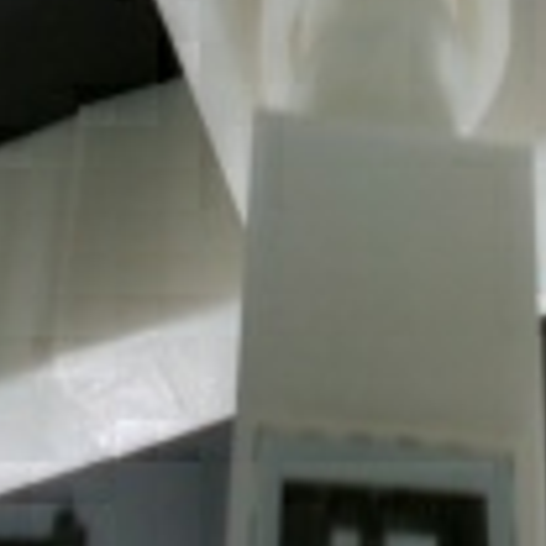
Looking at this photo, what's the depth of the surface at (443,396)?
7.7 centimetres.
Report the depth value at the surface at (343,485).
7.5 centimetres.
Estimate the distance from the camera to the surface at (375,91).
9.2 centimetres.
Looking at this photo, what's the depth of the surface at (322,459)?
7.6 centimetres.
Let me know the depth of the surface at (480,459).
7.5 centimetres.
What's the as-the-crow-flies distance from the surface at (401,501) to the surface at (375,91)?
2.8 centimetres.
